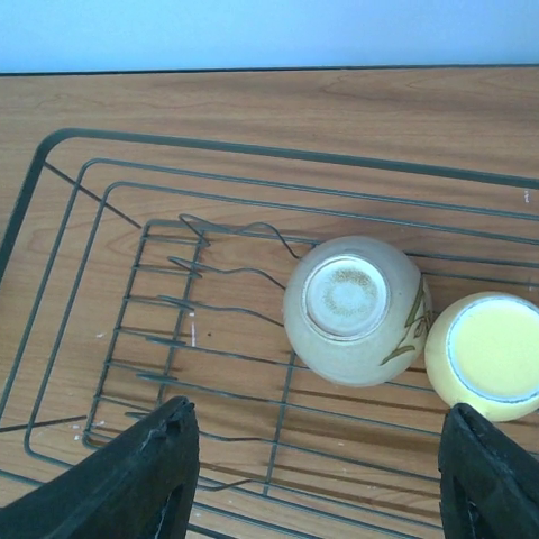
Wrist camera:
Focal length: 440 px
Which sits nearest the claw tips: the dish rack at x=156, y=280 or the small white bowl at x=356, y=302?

small white bowl

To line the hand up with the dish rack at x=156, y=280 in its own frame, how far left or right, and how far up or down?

left by 15.4 cm, down by 12.8 cm

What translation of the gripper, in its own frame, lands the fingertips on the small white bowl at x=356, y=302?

right by 2.3 cm, down by 8.1 cm, forward by 17.6 cm

